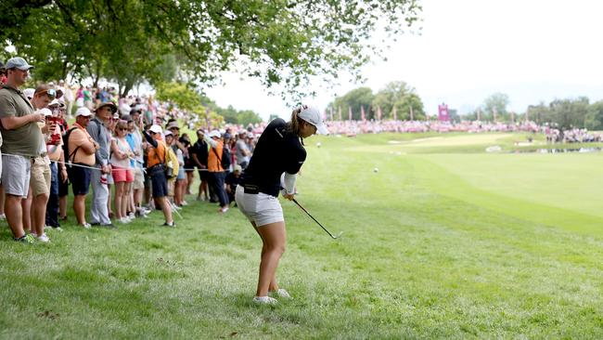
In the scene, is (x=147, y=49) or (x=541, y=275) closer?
(x=541, y=275)

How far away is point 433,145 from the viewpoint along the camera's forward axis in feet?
241

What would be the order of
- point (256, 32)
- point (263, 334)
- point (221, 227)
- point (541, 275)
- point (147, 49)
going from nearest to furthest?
point (263, 334)
point (541, 275)
point (221, 227)
point (256, 32)
point (147, 49)

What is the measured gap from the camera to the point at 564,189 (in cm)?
2695

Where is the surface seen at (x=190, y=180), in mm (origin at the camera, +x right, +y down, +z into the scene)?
(-3695, 356, 21516)

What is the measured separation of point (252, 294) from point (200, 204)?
1193 cm

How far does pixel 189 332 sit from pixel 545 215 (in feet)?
54.4

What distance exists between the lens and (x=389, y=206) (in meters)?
22.7

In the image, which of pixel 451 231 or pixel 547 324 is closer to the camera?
pixel 547 324

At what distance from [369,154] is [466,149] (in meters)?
26.9

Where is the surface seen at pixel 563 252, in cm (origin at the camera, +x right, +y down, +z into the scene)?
(524, 164, 1291)

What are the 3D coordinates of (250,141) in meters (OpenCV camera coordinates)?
(-1.81, -1.01, 23.14)

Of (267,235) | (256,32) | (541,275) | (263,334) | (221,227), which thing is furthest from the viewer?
(256,32)

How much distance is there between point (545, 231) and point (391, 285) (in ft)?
29.1

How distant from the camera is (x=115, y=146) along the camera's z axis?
13.2m

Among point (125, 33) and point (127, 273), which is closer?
point (127, 273)

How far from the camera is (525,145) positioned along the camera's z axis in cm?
7931

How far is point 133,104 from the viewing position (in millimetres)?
34094

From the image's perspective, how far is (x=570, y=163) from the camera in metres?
43.1

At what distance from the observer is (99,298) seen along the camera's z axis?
632 centimetres

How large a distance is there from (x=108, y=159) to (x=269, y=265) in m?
6.60

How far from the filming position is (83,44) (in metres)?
19.4

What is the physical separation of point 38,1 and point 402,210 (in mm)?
12550
